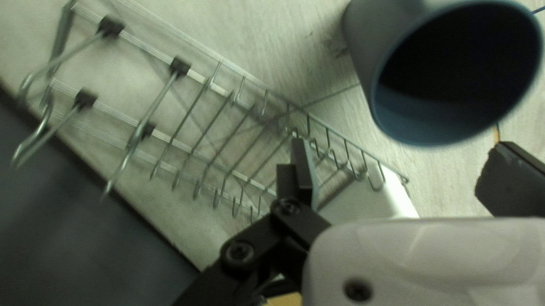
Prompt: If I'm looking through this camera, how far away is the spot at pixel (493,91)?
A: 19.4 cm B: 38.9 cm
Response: A

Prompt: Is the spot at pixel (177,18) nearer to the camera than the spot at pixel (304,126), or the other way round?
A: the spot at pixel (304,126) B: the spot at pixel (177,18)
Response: B

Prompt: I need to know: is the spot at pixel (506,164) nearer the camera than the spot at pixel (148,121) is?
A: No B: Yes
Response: B

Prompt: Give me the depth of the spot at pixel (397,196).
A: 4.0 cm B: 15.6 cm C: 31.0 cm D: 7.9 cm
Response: C

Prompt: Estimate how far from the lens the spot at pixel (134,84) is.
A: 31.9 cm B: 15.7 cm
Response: A

